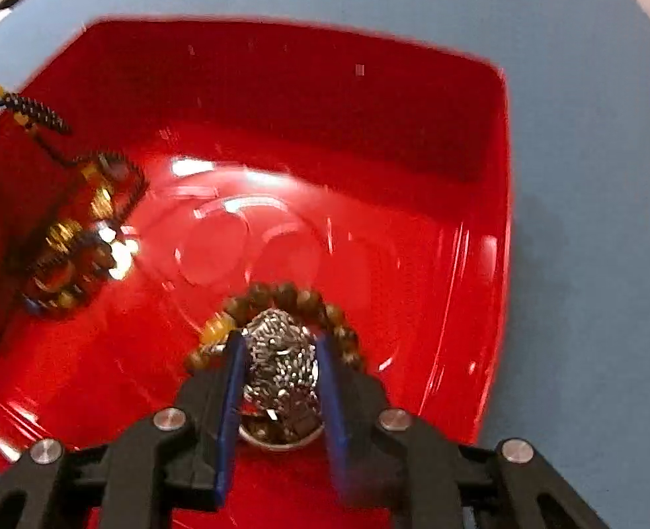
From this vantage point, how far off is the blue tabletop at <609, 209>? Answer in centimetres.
21.6 cm.
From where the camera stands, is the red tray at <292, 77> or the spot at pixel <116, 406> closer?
The spot at pixel <116, 406>.
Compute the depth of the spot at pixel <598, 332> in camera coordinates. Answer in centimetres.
17.8 cm.
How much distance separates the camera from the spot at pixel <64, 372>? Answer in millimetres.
163 mm.
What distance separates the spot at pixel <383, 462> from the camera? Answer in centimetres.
7.3 cm.
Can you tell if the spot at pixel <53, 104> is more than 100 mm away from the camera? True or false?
True.
